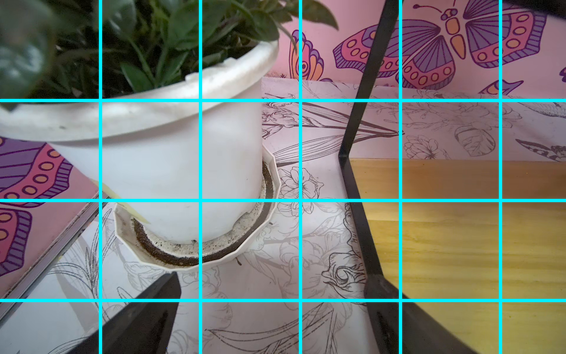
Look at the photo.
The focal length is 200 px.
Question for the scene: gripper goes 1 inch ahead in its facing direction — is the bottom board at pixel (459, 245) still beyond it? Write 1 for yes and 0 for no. 1
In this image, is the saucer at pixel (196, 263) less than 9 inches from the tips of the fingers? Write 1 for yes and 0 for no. 1
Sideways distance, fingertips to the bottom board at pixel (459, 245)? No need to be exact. 6 inches right, approximately.
